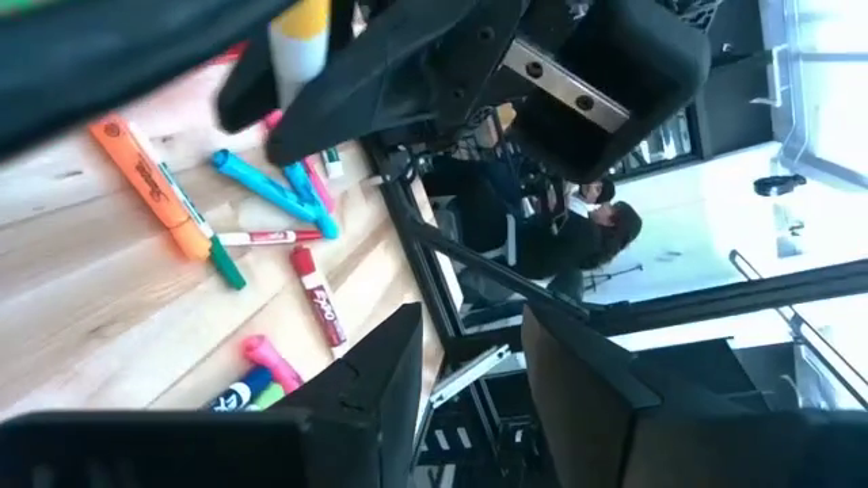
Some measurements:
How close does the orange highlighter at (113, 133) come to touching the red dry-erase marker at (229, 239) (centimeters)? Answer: approx. 3.2 centimetres
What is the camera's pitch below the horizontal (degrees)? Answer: approx. 19°
